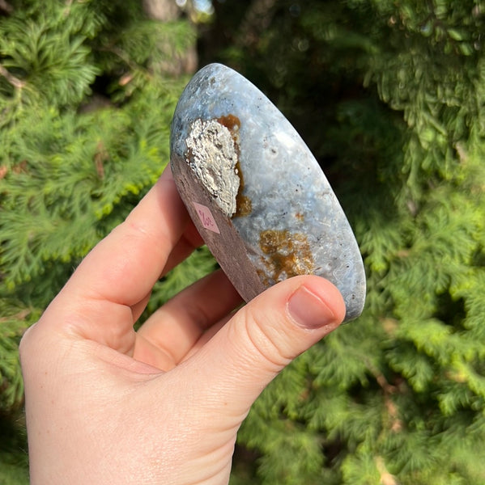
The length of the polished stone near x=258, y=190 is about 8.8 centimetres.
